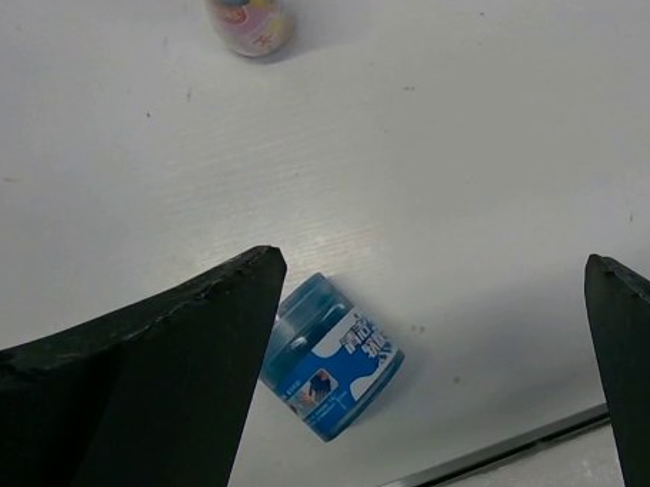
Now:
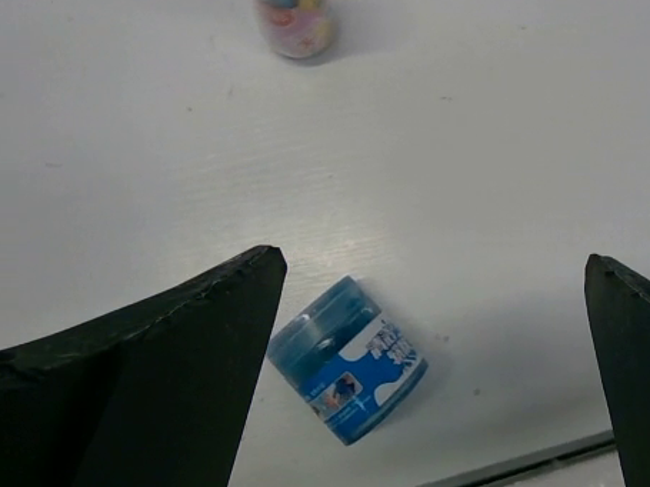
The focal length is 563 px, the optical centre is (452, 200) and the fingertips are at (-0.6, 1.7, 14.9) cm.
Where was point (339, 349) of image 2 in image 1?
[312, 346]
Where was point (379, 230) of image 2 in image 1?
[350, 225]
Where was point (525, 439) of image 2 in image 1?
[508, 423]
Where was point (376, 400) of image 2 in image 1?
[352, 395]
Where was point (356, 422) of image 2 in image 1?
[334, 418]
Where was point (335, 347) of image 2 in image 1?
[307, 345]
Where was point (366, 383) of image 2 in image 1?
[341, 378]
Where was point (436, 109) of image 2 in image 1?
[401, 100]
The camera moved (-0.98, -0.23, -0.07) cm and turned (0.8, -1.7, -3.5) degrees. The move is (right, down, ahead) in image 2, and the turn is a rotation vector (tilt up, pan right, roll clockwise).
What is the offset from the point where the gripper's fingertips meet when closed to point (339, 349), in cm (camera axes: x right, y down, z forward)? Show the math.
Match in image 1: (312, 346)
Lens distortion: small
Corrected for the turn = (312, 346) rotated by (-0.8, 1.7, 3.5) degrees = (320, 345)
Disparity in x = 320 - 339 = -19 px
Pixels from centre = 320 - 452 = -132 px
Depth = (focal length * move right - pixels from centre * move ahead) / disparity = (563 * (-0.98) - (-132) * (-0.07)) / (-19) = (-551.74 - 9.24) / (-19) = -560.98 / (-19) = 29.5 cm
Right of the camera = (x - centre x) * depth / focal length = (339 - 452) * 29.5 / 563 = -5.9 cm
Down from the camera = (y - centre y) * depth / focal length = (349 - 200) * 29.5 / 563 = 7.8 cm
Offset = (right, down, depth) - fingertips = (-5.9, 7.8, 29.5) - (-0.6, 1.7, 14.9) = (-5.3, 6.1, 14.6) cm
Between the fingers? no
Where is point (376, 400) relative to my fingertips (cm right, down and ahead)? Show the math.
Match in image 1: (352, 395)
Lens distortion: small
Corrected for the turn = (352, 395) rotated by (-0.8, 1.7, 3.5) degrees = (357, 397)
Disparity in x = 357 - 376 = -19 px
Pixels from centre = 357 - 452 = -95 px
Depth = (focal length * move right - pixels from centre * move ahead) / disparity = (563 * (-0.98) - (-95) * (-0.07)) / (-19) = (-551.74 - 6.65) / (-19) = -558.39 / (-19) = 29.4 cm
Right of the camera = (x - centre x) * depth / focal length = (376 - 452) * 29.4 / 563 = -4.0 cm
Down from the camera = (y - centre y) * depth / focal length = (400 - 200) * 29.4 / 563 = 10.4 cm
Offset = (right, down, depth) - fingertips = (-4.0, 10.4, 29.4) - (-0.6, 1.7, 14.9) = (-3.4, 8.7, 14.5) cm
Between the fingers? no
